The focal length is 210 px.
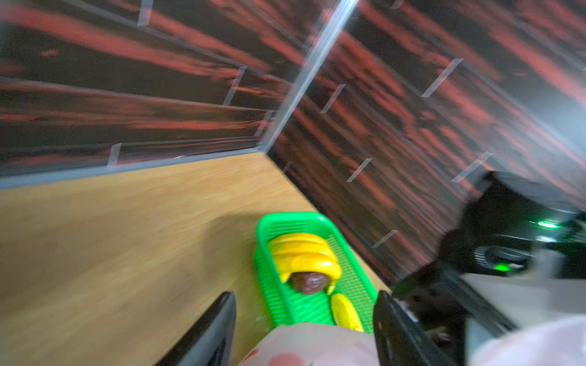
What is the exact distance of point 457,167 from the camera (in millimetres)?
601

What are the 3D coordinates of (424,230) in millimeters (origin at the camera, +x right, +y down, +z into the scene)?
(397, 133, 671)

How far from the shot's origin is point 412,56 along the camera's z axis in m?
0.59

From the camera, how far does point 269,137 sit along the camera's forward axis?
844 mm

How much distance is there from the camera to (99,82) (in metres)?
0.32

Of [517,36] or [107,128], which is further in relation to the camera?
[517,36]

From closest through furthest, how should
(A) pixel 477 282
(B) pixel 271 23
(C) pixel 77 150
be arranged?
(A) pixel 477 282
(C) pixel 77 150
(B) pixel 271 23

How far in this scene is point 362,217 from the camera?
2.467 feet

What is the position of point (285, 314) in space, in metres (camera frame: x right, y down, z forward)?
(-0.028, 0.195, 0.335)

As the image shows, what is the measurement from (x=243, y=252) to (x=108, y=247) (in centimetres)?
22.9

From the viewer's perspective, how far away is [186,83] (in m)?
0.43

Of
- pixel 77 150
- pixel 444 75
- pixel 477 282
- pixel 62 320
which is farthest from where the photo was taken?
pixel 444 75

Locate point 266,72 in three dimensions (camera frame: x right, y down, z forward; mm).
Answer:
(-103, -307, 590)

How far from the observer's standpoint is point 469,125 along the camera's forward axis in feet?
1.87

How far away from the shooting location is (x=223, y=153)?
69.7 cm

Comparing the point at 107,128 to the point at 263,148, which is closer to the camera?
the point at 107,128

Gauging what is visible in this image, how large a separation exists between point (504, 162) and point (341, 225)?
0.50 meters

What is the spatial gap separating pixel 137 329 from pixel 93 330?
1.83 inches

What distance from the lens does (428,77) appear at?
1.925ft

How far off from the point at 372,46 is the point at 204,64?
497 mm

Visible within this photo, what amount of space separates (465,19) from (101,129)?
85.7cm

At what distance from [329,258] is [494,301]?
332 millimetres

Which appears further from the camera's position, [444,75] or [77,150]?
[444,75]
